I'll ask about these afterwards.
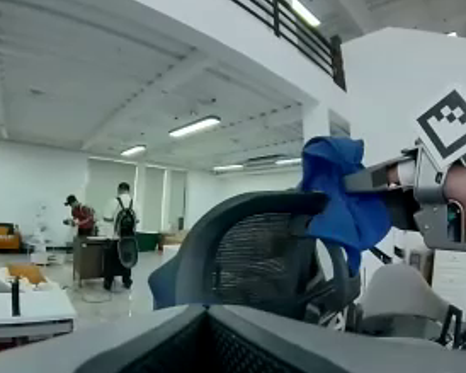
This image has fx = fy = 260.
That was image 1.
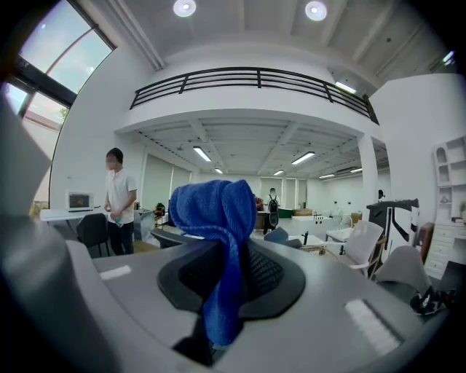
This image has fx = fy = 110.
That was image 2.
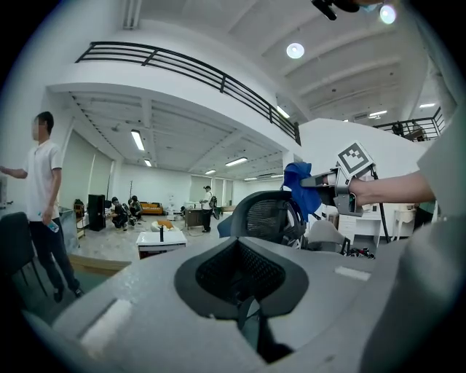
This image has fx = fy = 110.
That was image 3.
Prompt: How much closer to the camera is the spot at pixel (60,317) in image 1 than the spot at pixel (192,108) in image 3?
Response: 41.2 cm.

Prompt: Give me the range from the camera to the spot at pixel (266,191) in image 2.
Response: ~600.7 cm.

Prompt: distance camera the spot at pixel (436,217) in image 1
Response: ~24.3 cm.

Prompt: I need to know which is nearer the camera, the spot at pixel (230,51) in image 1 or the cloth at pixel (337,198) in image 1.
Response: The cloth at pixel (337,198) in image 1.

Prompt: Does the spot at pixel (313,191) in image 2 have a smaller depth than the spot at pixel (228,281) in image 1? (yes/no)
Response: No.

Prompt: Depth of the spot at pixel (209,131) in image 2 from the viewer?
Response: ~249.1 cm.

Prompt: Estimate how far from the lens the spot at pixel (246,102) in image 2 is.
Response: ~142.5 cm.

